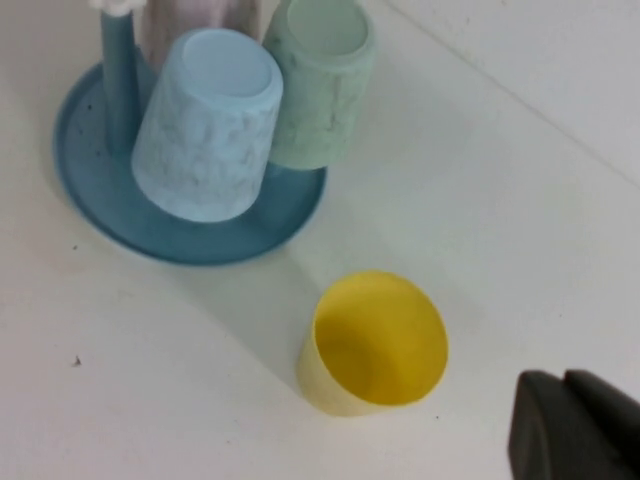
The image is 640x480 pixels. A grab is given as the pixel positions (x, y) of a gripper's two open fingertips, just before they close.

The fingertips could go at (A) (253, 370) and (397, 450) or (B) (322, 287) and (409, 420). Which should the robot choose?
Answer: B

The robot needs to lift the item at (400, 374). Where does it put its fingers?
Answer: [[314, 291], [417, 414]]

